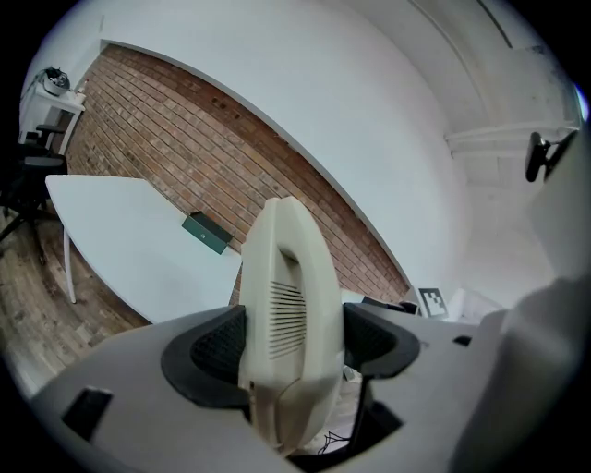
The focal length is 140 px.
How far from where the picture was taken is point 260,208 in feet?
2.602

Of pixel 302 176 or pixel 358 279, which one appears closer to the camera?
pixel 302 176

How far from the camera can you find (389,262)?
3.776 ft

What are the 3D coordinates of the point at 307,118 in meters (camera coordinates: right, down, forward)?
(0.064, -0.603, 0.586)

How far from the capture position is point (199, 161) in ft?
2.121

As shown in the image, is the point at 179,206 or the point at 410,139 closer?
the point at 179,206

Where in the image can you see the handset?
(287, 296)

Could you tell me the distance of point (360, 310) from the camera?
6.7cm

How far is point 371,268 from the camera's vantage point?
1115 millimetres

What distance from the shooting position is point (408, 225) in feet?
2.986

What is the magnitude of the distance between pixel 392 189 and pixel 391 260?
609 mm

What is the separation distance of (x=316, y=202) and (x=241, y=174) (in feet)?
1.569

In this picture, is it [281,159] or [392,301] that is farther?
[392,301]

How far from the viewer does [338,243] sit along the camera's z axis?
3.183ft

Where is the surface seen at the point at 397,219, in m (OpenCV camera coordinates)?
(0.731, -0.124, 0.866)

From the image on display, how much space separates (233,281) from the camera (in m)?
0.581

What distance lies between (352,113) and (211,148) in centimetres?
83.8

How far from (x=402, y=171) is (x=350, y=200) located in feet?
1.586
